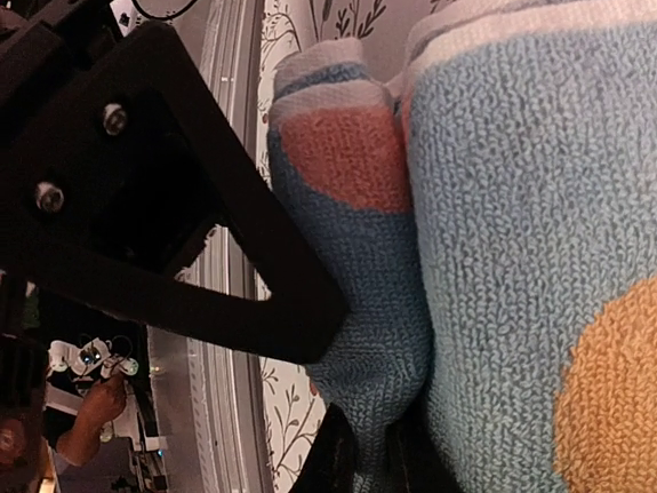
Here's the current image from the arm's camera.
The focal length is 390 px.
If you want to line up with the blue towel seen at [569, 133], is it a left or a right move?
right

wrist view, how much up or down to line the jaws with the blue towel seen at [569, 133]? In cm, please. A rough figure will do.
up 7 cm

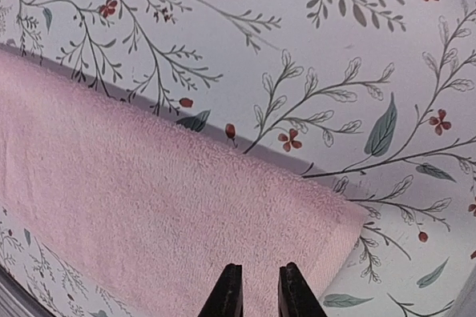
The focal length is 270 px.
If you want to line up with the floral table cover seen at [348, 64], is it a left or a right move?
right

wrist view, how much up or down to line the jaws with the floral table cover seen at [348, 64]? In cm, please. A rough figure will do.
up 6 cm

